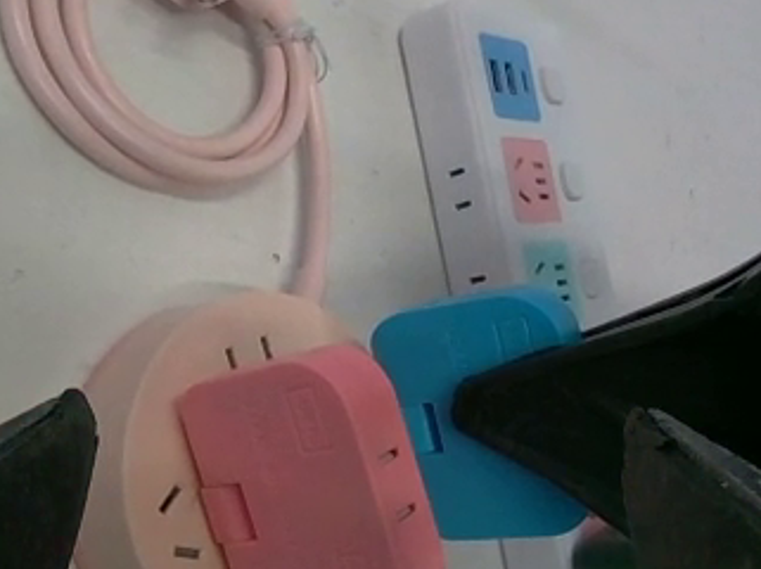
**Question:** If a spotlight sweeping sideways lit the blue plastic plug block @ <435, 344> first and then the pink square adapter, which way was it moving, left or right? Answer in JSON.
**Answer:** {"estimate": "left"}

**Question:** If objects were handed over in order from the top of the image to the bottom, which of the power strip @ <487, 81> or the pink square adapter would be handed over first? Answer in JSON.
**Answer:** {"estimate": "the power strip"}

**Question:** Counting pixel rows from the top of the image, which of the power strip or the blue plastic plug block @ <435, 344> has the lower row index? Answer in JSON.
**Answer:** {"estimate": "the power strip"}

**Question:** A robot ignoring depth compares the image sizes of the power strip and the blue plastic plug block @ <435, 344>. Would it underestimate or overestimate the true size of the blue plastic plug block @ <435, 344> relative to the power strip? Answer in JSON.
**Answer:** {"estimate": "overestimate"}

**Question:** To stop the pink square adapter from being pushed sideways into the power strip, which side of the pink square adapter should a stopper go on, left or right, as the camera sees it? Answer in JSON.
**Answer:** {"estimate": "right"}

